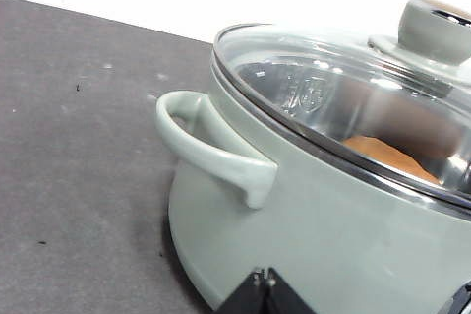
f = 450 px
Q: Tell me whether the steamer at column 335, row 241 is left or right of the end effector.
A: right
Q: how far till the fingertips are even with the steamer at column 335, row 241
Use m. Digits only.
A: 0.066
